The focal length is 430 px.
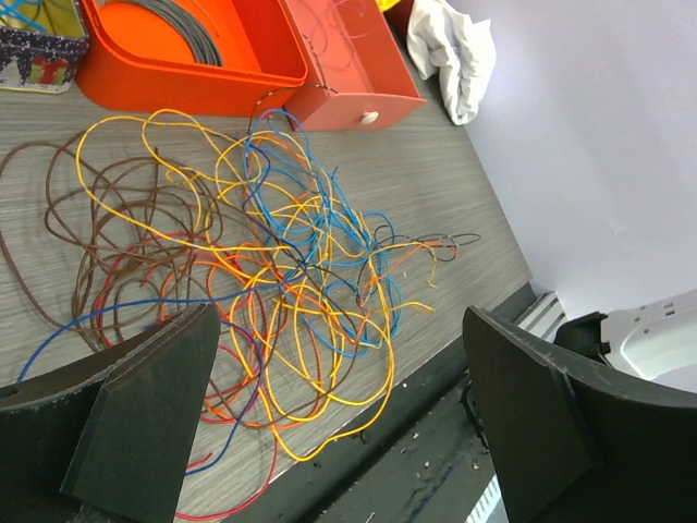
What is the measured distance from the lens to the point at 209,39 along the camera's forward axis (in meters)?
0.392

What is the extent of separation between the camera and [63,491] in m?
0.069

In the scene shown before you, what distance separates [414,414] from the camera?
0.442 m

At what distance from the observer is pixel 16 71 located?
0.846 feet

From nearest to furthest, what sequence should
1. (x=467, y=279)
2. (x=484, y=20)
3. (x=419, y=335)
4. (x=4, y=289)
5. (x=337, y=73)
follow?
1. (x=4, y=289)
2. (x=419, y=335)
3. (x=337, y=73)
4. (x=467, y=279)
5. (x=484, y=20)

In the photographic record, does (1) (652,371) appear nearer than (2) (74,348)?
No

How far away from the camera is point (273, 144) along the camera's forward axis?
41.7 centimetres

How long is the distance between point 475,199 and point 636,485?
26.11 inches

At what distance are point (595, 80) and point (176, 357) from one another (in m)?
0.777

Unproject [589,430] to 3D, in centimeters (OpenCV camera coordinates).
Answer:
(4.1, 2.9, 7.3)

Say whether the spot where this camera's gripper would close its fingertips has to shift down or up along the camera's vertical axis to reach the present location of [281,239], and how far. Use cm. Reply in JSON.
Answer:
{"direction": "up", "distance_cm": 3.9}

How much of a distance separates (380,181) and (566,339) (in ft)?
0.919

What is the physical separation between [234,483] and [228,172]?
0.791 ft

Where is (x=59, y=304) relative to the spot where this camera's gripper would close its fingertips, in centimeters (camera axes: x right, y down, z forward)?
(-16.7, 0.6, 9.9)

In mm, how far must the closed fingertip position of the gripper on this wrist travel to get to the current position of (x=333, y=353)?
235

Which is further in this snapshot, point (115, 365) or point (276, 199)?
point (276, 199)

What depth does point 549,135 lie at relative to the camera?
729 mm

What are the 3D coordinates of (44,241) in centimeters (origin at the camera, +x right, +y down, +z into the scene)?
(-18.4, -1.4, 25.5)

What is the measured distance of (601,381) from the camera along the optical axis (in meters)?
0.080

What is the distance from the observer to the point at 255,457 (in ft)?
0.977

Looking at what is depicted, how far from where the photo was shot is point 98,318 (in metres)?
0.258

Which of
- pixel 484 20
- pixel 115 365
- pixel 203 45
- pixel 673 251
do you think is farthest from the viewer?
pixel 484 20

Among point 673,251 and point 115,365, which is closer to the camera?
point 115,365

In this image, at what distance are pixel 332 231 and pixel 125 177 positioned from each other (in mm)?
194

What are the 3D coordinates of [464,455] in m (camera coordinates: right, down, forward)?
(0.121, 0.202, 0.446)

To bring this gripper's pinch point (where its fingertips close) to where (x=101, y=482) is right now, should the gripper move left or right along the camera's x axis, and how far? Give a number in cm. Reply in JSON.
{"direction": "left", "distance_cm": 4.3}

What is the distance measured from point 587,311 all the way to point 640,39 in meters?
0.434
